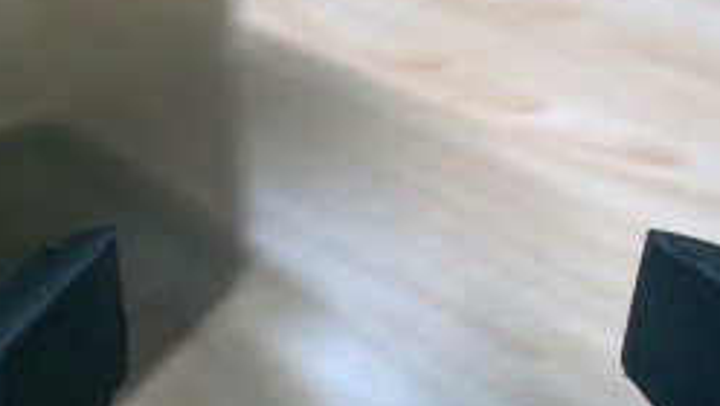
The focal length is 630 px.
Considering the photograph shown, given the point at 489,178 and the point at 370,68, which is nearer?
the point at 489,178

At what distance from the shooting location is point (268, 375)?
6.34 inches

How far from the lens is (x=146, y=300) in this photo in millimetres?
176

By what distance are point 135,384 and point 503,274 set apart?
10.7 centimetres

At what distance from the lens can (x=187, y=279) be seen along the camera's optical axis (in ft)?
0.595

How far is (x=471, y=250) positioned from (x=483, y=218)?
0.54 inches

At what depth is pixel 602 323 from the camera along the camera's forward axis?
0.174m

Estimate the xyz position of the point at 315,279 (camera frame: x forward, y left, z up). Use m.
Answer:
(0.183, 0.013, -0.023)

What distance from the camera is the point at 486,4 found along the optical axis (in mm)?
290

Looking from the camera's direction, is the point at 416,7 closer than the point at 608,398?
No

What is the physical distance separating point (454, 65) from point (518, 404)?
145 mm

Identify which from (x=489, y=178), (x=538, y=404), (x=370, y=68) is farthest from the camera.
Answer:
(x=370, y=68)

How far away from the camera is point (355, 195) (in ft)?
0.678

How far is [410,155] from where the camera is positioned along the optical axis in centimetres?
22.0

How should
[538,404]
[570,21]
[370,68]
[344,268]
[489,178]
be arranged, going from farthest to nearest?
[570,21], [370,68], [489,178], [344,268], [538,404]

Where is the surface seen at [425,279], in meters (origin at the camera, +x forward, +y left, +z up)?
(0.183, -0.018, -0.022)

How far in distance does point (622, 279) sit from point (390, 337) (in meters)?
0.069

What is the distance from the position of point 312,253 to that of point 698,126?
145 mm

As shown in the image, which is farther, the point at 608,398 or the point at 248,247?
the point at 248,247

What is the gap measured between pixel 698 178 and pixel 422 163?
0.291 ft

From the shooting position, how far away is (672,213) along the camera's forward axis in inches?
7.95

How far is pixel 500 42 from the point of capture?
0.269 m

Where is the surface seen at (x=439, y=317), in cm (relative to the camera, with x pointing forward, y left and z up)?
(17.5, -2.2, -3.2)
